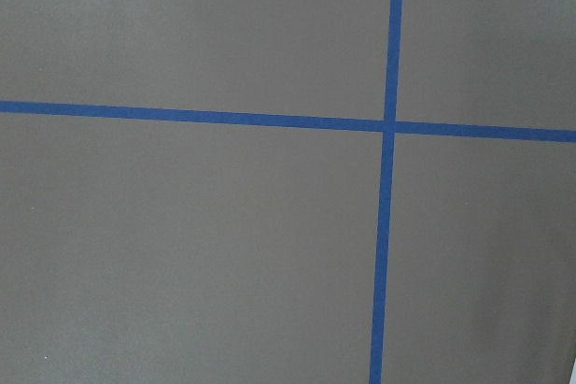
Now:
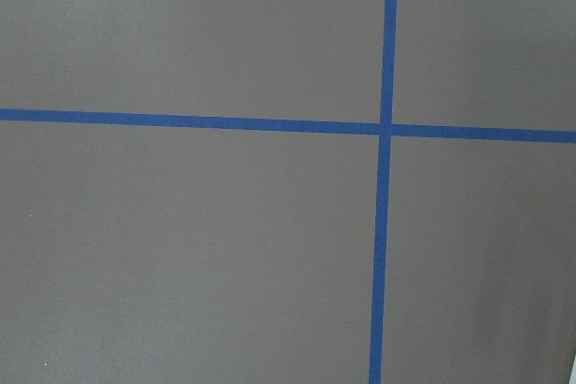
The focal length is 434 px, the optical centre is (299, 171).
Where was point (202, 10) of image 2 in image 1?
[206, 5]
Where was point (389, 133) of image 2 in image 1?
[393, 130]
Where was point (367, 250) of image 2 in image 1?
[369, 248]
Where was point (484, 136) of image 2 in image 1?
[487, 135]
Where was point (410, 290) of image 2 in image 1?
[411, 288]
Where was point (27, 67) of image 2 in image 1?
[30, 60]
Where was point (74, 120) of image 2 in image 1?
[77, 114]
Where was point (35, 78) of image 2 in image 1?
[39, 70]
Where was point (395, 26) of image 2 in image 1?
[400, 23]
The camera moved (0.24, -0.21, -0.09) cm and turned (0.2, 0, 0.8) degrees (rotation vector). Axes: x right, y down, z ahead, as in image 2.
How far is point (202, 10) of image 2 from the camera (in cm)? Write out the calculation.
In image 1: (206, 5)
Lens distortion: small
Corrected for the turn = (206, 5) rotated by (-0.2, 0, -0.8) degrees = (204, 8)
Parallax in x = 204 − 202 = 2 px, too small to triangulate
Estimated depth ≈ 37.3 cm
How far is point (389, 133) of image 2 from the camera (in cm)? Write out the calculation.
In image 1: (393, 130)
Lens distortion: small
Corrected for the turn = (393, 130) rotated by (-0.2, 0, -0.8) degrees = (392, 130)
Parallax in x = 392 − 389 = 3 px, too small to triangulate
Estimated depth ≈ 36.7 cm
